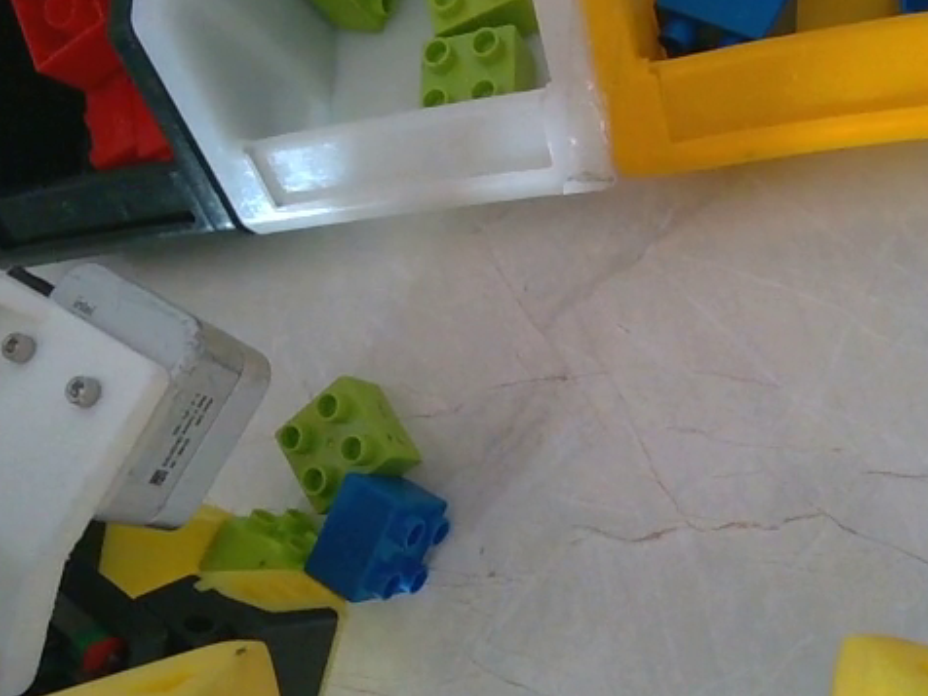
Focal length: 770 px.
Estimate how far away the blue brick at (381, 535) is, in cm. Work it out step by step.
True size ≈ 3.9 cm
Opposite edges: (353, 602), (406, 480)
Size in the image = √((406 − 353)² + (602 − 480)²) = 133 px
Depth = focal length × true size ÷ size in the image = 770 × 3.9 ÷ 133 = 22.6 cm
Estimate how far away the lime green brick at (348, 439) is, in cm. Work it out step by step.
True size ≈ 3.5 cm
Opposite edges: (294, 472), (393, 413)
Size in the image = √((393 − 294)² + (472 − 413)²) = 115 px
Depth = focal length × true size ÷ size in the image = 770 × 3.5 ÷ 115 = 23.4 cm
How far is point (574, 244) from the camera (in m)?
0.238
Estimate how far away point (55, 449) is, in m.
0.134
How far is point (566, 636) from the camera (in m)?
0.222
